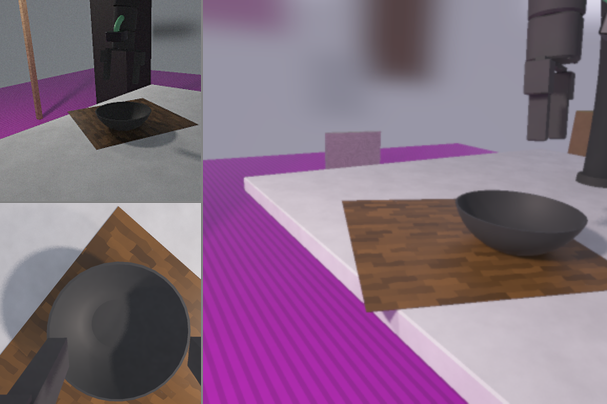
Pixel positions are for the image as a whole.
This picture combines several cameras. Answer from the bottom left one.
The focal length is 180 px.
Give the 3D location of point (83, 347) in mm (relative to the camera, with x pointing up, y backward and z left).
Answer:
(-62, -258, 23)

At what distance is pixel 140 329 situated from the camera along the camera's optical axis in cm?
26.4

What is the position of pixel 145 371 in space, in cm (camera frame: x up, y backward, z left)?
(-9.2, -24.7, -6.1)

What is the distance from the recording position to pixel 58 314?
22.4cm

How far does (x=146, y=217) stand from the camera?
0.24 meters

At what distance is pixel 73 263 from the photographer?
0.25 metres

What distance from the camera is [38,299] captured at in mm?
262

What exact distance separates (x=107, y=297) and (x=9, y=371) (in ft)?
0.59

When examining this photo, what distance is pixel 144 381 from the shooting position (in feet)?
0.78

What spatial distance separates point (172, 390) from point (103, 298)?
7.11 inches

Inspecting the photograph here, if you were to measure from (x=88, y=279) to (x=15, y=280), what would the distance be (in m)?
0.11

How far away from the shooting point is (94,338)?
0.871 feet

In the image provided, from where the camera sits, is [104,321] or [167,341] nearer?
[167,341]

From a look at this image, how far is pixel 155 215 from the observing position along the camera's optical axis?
24.4 cm

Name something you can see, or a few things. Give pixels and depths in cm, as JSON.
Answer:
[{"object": "bowl", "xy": [120, 330], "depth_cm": 26.4}]

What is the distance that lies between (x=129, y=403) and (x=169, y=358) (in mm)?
108
